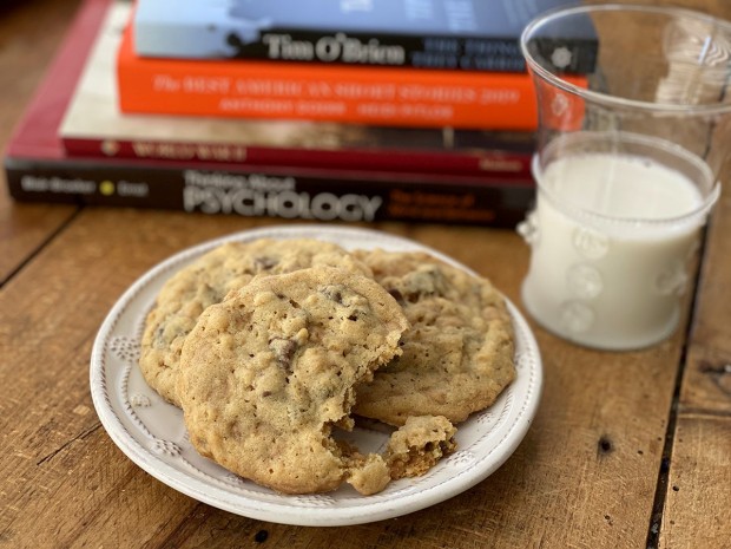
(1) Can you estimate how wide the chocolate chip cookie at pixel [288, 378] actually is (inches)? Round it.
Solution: about 3 inches
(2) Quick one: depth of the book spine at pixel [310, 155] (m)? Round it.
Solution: about 0.66 metres
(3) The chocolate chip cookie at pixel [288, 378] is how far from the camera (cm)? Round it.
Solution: about 49 centimetres
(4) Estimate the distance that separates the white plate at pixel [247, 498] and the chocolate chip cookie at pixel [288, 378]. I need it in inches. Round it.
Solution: about 2 inches
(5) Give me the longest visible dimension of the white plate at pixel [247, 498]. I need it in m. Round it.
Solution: about 0.16 metres
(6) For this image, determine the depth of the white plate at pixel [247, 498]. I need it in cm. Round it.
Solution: about 48 centimetres
